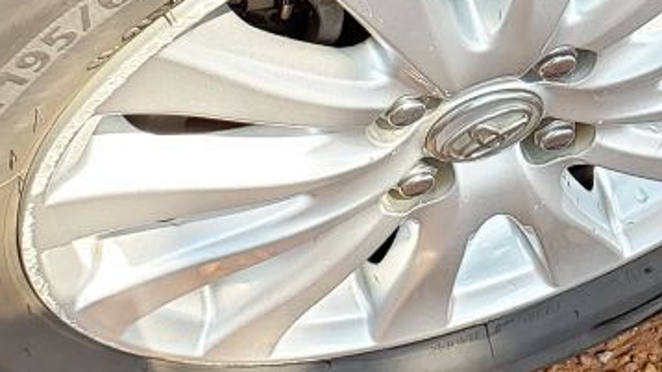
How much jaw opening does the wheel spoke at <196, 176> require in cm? Around 3.4 centimetres.
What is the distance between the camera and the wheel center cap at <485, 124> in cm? Around 100.4 centimetres.
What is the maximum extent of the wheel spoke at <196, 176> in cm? Around 15.8 centimetres.
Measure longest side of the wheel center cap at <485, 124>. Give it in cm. Around 5.6 centimetres.
